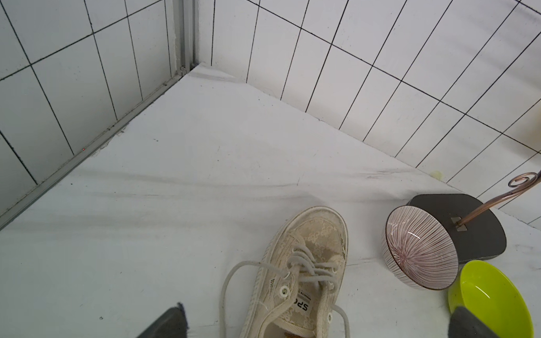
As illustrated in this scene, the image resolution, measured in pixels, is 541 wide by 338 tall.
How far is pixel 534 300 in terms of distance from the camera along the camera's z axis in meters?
0.391

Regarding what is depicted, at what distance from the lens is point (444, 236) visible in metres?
0.360

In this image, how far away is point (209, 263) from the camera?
1.066 feet

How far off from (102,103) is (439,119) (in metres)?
0.547

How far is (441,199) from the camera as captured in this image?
0.448m

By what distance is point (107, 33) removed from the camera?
0.390 m

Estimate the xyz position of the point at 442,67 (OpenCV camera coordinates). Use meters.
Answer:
(0.276, -0.154, 0.389)

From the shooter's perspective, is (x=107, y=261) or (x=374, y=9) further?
(x=374, y=9)

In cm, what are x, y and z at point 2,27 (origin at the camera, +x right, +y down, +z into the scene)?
(-24.8, -12.5, 28.9)

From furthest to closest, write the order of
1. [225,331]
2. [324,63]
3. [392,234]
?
[324,63]
[392,234]
[225,331]

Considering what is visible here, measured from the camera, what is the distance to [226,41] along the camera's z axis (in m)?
0.507

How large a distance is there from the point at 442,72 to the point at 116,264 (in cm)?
51.0

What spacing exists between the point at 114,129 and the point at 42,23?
146mm

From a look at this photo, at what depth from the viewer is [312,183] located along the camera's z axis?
16.83 inches

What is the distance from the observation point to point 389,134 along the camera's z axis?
49.5 cm

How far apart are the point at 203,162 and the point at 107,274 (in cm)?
16.8

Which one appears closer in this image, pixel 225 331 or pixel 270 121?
pixel 225 331
